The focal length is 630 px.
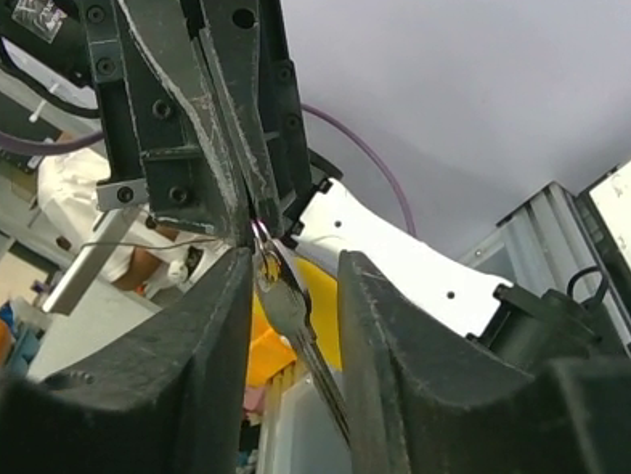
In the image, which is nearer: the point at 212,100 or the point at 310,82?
the point at 212,100

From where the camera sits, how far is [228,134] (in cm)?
16.9

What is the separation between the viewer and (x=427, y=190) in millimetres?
788

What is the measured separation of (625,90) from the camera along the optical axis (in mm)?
691

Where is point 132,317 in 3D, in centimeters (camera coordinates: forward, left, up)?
(294.0, 84.4, -36.6)

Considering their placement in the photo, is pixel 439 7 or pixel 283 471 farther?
pixel 283 471

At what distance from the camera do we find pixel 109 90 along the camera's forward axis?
8.54 inches

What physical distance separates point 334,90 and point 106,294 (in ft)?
8.087

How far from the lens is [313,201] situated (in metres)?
0.581

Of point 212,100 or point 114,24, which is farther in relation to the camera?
point 114,24

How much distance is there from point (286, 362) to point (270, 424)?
0.343 feet

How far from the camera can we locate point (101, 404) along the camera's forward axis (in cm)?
4.1

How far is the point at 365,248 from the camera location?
0.555m

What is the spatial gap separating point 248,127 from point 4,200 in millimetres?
3096

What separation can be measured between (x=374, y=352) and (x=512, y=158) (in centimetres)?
71.0

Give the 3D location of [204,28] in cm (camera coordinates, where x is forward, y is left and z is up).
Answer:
(19.3, 3.5, 6.5)

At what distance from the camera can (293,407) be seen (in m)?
0.991

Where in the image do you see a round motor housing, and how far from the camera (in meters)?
(13, 0), 0.273 meters
